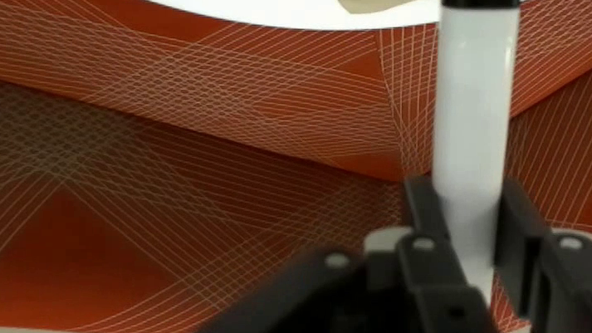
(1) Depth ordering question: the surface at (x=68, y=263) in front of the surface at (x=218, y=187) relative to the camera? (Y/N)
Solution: Y
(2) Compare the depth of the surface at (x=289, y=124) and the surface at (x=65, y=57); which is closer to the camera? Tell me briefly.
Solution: The surface at (x=65, y=57) is closer.
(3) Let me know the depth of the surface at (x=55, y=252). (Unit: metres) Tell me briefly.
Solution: Close to 0.911 m.
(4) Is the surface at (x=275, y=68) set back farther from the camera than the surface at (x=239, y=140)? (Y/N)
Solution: N
